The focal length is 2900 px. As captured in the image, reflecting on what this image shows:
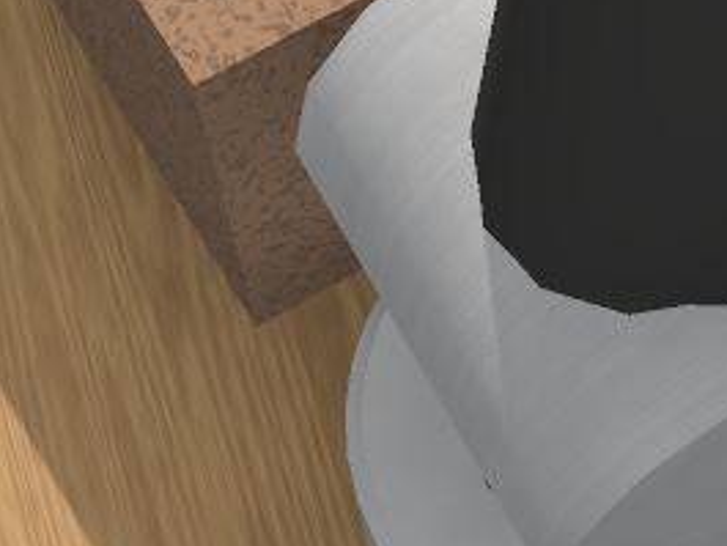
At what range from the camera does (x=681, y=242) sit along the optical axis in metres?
0.502

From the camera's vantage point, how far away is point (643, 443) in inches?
20.41

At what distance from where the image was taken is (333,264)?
0.700 m

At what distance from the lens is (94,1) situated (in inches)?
26.51

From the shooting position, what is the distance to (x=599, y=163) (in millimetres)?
492

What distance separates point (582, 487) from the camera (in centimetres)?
52.9

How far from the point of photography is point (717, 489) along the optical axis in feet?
1.787
